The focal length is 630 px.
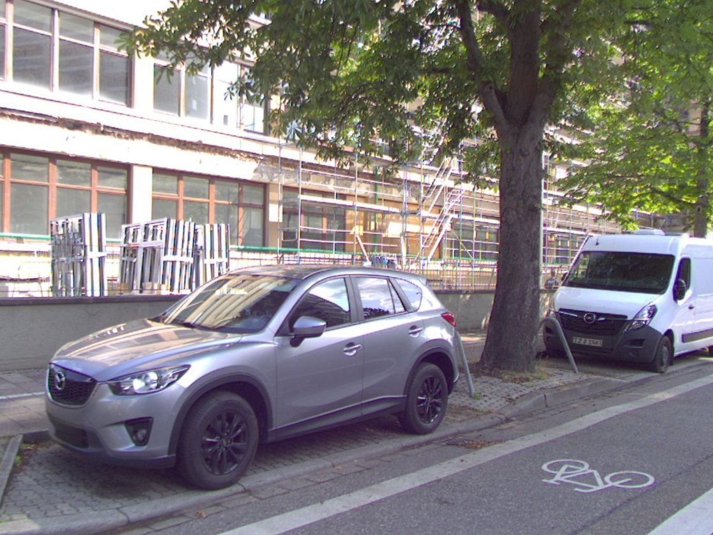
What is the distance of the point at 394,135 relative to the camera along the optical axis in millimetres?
13245

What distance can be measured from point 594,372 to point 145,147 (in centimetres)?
1445

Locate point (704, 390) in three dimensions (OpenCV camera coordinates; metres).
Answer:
(4.81, 1.67, 9.93)

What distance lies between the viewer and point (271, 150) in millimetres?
23521

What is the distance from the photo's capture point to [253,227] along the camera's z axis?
79.7 ft

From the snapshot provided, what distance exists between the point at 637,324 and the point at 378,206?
15.2m

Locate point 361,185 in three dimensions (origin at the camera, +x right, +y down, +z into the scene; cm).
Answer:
(15, -340, 2758)

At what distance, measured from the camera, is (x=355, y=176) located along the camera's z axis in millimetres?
24810

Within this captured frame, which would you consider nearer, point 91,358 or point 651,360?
point 91,358

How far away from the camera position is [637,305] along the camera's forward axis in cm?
1181

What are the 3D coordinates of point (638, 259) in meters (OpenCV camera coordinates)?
(5.48, -0.16, 13.75)

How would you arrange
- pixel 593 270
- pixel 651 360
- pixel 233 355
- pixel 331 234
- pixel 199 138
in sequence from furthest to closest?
pixel 331 234
pixel 199 138
pixel 593 270
pixel 651 360
pixel 233 355

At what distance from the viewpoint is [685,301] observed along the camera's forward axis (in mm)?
12468

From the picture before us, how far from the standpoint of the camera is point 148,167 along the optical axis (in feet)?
64.9

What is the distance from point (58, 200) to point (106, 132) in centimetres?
597

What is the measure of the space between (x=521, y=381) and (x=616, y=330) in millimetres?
3658

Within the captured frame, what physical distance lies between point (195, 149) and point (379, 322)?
16654 millimetres

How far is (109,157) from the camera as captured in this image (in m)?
18.4

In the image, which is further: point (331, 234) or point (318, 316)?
point (331, 234)

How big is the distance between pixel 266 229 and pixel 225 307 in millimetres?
17890

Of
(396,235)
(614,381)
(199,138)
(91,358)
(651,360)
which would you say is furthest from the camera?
(396,235)

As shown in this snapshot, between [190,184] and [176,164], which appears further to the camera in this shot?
[190,184]

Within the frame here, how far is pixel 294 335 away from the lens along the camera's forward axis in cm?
507
